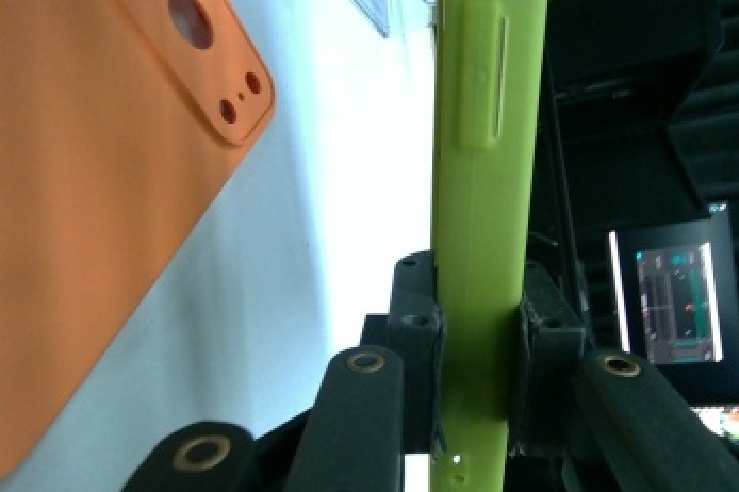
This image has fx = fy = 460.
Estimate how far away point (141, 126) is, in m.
0.12
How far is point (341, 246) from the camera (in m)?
0.24
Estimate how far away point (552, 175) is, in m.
1.06
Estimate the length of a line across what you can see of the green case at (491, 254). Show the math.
Actual size ≈ 1.6 cm
Opposite edges: (436, 253), (525, 256)
Size in the image = √((525 - 436)² + (256 - 253)²) = 89 px
